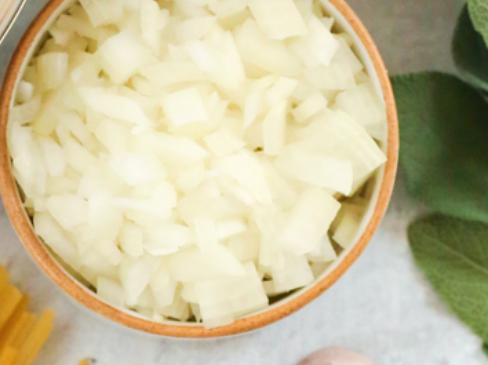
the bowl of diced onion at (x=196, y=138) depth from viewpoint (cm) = 45.8
